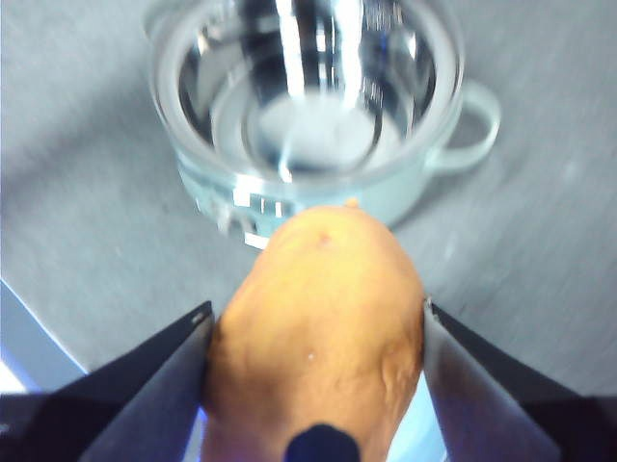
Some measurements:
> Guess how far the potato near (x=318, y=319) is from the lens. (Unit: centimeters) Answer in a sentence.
Relative to the camera, the potato near (x=318, y=319) sits at a depth of 12.0 centimeters.
